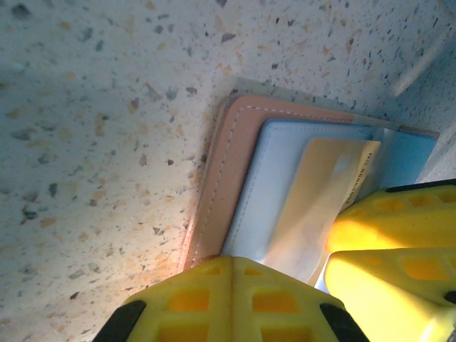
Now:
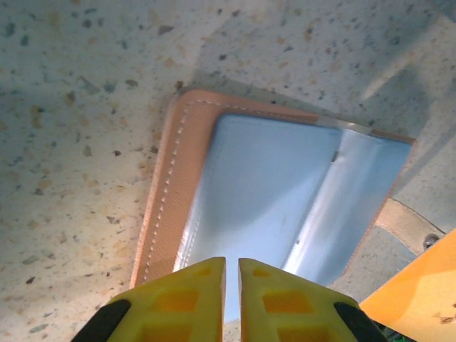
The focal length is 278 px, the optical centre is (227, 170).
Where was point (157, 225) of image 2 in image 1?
[201, 234]
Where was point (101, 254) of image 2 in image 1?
[143, 266]
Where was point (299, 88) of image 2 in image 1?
[336, 98]
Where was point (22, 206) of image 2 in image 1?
[75, 218]
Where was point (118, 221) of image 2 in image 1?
[163, 232]
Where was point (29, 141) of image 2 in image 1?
[90, 150]
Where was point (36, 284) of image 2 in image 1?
[79, 299]
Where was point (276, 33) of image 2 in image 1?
[322, 43]
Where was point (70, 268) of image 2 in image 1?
[113, 282]
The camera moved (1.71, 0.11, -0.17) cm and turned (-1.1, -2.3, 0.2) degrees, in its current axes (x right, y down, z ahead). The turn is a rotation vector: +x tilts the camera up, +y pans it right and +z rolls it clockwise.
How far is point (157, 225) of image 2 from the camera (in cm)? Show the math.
Match in image 1: (201, 234)
Lens distortion: small
With the camera's turn undone = (201, 234) rotated by (1.1, 2.3, -0.2) degrees = (213, 228)
Parallax in x = 213 − 157 = 56 px
Pixels from centre = 213 − 227 = -14 px
Depth = (focal length × move right − pixels from centre × move ahead) / parallax = (278 × 1.71 − (-14) × (-0.17)) / 56 = (475.38 − 2.38) / 56 = 473 / 56 = 8.4 cm
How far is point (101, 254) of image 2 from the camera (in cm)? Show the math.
Match in image 1: (143, 266)
Lens distortion: small
With the camera's turn undone = (143, 266) rotated by (1.1, 2.3, -0.2) degrees = (156, 259)
Parallax in x = 156 − 101 = 55 px
Pixels from centre = 156 − 227 = -71 px
Depth = (focal length × move right − pixels from centre × move ahead) / parallax = (278 × 1.71 − (-71) × (-0.17)) / 55 = (475.38 − 12.07) / 55 = 463.31 / 55 = 8.4 cm
